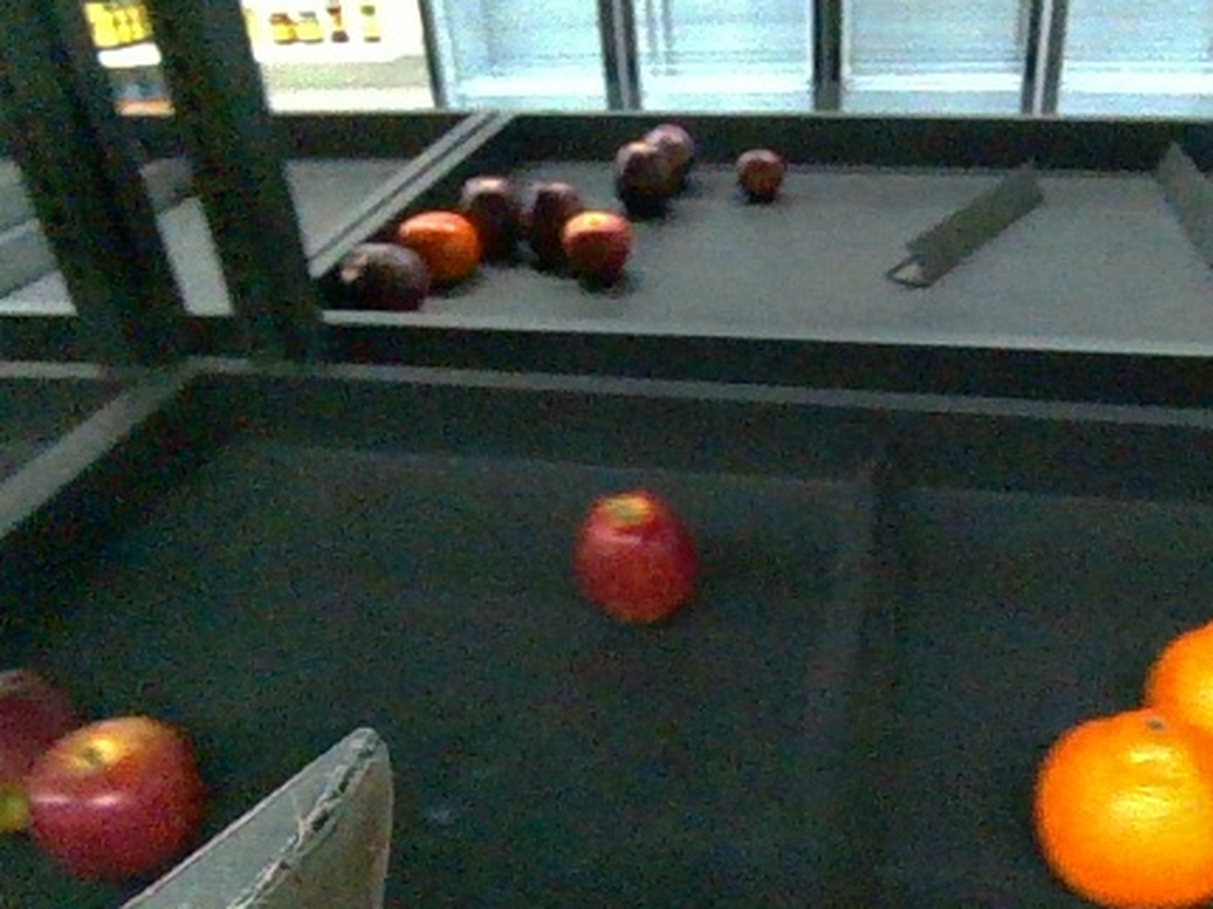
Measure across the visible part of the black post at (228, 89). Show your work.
Physical size ≈ 7.1 cm
Opposite edges: (177, 106), (260, 80)
Size in the image = √((260 − 177)² + (106 − 80)²) = 87 px
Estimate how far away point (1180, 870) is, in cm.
50.5
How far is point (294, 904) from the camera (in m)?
0.080
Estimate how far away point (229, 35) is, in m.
0.910
